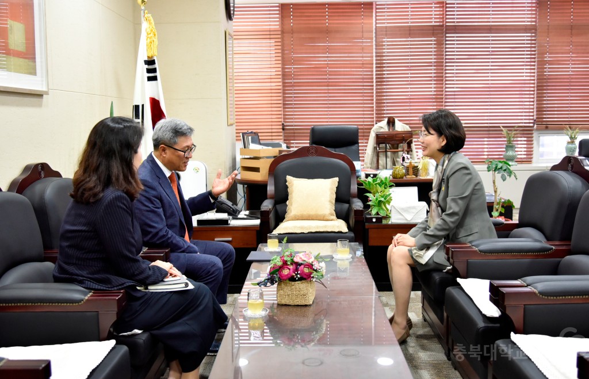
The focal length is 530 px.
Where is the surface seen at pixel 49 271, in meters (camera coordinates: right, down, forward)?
(-1.14, 0.38, 2.45)

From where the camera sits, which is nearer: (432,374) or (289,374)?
(289,374)

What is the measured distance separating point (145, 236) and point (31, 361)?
54.3 inches

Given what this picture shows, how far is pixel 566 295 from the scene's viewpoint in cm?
198

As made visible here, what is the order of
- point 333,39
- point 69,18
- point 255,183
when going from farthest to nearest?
point 333,39, point 255,183, point 69,18

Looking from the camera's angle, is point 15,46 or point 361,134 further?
point 361,134

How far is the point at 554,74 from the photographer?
7.85m

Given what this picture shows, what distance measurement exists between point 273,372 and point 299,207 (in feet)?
7.92

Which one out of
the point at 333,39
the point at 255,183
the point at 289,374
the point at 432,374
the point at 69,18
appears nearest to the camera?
the point at 289,374

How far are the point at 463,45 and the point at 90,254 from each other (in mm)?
7037

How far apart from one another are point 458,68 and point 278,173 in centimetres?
463

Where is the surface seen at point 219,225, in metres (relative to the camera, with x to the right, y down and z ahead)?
(-0.58, 0.28, 4.05)

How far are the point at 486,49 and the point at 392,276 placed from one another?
585 cm

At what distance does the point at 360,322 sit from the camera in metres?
2.18

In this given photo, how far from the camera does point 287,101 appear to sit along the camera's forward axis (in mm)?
7926

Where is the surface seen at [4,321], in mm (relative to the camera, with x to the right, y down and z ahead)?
(-1080, 491, 1966)

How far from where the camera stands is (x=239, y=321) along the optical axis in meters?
2.22

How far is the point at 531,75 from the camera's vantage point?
784cm

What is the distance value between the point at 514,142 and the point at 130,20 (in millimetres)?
5836

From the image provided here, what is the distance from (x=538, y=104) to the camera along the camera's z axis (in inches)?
311

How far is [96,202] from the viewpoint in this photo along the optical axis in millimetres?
2094

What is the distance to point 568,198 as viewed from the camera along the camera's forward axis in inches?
108

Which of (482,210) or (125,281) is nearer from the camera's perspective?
(125,281)
